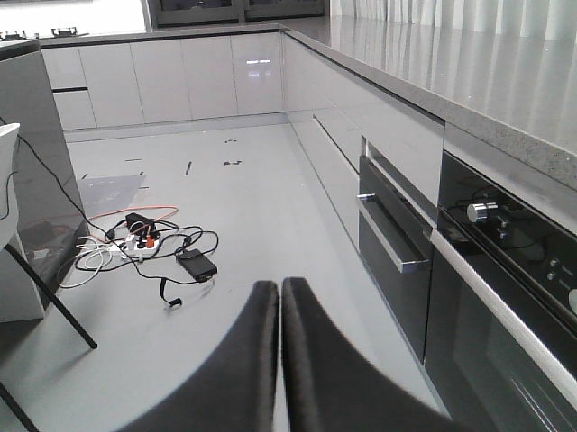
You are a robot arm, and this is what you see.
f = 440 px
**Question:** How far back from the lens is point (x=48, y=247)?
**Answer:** Roughly 1.80 m

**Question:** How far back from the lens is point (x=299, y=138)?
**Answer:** Roughly 3.21 m

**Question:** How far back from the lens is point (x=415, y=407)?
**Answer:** Roughly 0.06 m

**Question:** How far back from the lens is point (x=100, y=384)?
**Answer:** Roughly 1.33 m

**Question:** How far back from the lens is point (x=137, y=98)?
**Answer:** Roughly 3.73 m

